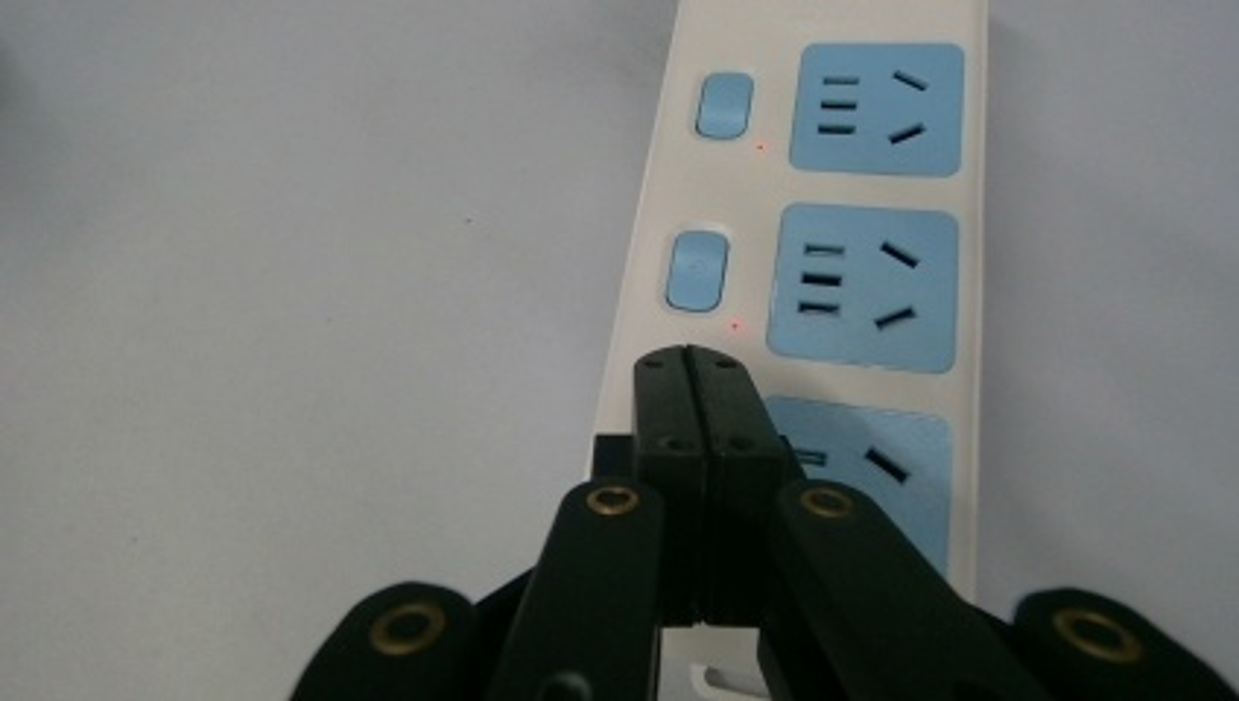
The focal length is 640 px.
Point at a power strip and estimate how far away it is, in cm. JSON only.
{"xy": [807, 249], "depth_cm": 13.0}
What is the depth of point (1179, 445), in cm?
13.0
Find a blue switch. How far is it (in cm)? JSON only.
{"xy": [699, 255], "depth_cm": 13.3}
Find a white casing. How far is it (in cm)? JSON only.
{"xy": [720, 188], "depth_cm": 13.7}
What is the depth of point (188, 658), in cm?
15.9
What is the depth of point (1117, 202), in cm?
14.8
